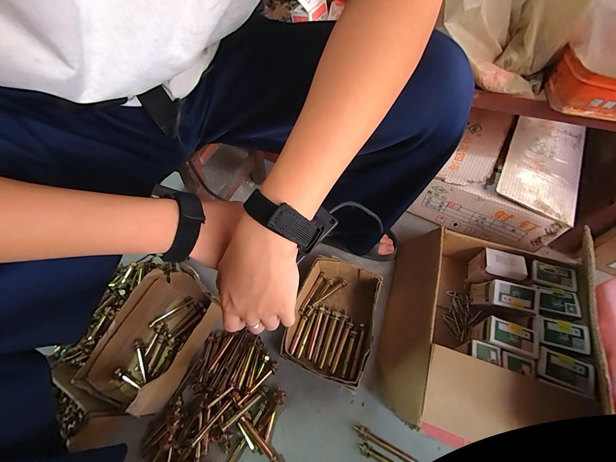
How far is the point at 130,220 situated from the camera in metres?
0.232

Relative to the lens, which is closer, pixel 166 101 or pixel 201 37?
pixel 201 37

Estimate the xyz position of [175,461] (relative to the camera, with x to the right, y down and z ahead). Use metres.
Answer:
(-0.228, 0.396, 0.458)

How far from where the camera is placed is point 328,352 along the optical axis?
537mm

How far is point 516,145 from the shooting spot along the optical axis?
2.134 feet

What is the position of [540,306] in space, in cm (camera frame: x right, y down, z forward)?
(41.7, 13.7, 48.0)

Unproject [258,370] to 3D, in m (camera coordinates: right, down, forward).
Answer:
(-0.096, 0.273, 0.520)

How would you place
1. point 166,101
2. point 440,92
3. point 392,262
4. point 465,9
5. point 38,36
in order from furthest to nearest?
point 392,262 → point 465,9 → point 166,101 → point 440,92 → point 38,36

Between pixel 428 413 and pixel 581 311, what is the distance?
1.106 ft

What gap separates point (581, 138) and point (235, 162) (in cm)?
92.4

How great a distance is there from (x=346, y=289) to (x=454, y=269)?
244 millimetres

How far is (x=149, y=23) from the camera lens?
191 mm

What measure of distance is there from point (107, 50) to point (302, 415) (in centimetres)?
58.0

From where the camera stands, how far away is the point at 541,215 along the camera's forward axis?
534 millimetres

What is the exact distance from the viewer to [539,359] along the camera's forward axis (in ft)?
1.406

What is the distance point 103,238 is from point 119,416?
0.456 metres

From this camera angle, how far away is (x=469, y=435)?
0.380 m

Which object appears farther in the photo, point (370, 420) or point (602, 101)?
point (370, 420)

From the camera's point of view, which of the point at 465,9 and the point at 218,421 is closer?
the point at 465,9

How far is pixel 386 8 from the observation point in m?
0.191

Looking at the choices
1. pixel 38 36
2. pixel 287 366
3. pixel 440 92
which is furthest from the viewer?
pixel 287 366

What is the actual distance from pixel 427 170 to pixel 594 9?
0.295m

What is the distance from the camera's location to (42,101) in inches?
11.67
